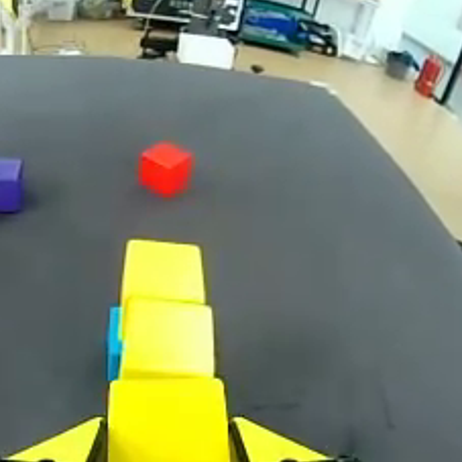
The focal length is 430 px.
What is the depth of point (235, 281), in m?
0.291
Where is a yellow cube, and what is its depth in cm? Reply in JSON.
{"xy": [167, 342], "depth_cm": 14.0}
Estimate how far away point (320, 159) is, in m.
0.444
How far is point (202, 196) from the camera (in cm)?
35.5
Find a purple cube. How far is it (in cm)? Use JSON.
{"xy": [1, 171], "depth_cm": 28.9}
